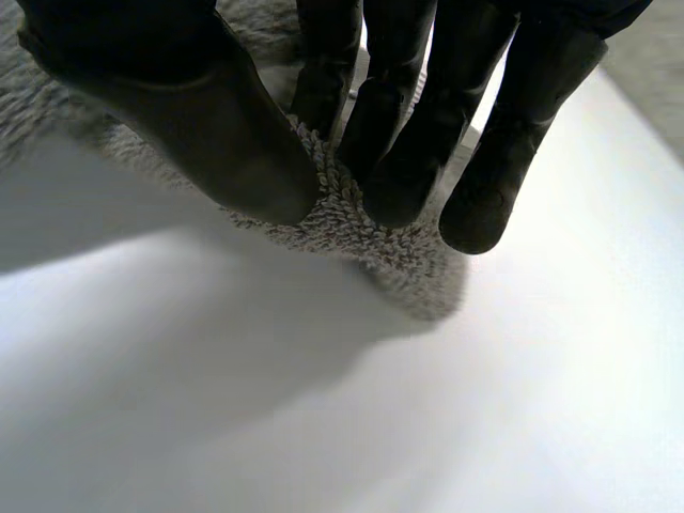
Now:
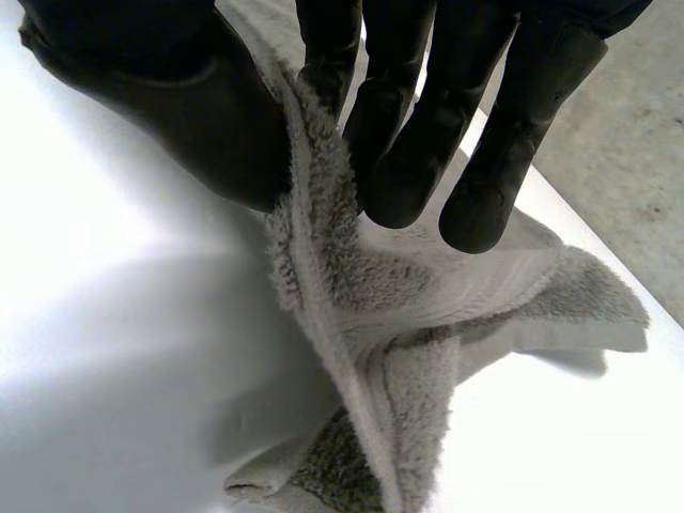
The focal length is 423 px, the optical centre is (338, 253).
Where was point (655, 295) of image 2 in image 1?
[680, 160]
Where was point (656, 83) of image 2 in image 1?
out of view
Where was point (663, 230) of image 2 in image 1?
out of view
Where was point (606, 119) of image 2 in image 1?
out of view
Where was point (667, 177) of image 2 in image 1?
out of view
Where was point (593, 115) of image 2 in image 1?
out of view
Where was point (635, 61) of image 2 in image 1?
out of view
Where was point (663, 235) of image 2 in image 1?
out of view
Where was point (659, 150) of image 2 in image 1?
out of view
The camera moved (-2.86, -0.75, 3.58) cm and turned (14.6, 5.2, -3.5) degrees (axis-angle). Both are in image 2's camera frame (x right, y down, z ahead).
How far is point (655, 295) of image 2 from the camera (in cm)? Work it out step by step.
In image 1: (680, 160)
Lens distortion: small
With the camera's turn undone = (680, 160) rotated by (-14.6, -5.2, 3.5) degrees = (617, 290)
Parallax in x = 617 - 655 = -38 px
Pixels from centre = 617 - 338 = 279 px
Depth = (focal length * move right - pixels from centre * move ahead) / parallax = (423 * (-2.86) - 279 * 3.58) / (-38) = (-1209.78 - 998.82) / (-38) = -2208.6 / (-38) = 58.1 cm
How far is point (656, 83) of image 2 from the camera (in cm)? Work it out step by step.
In image 1: out of view, so can't triangulate
Depth: about 56.0 cm
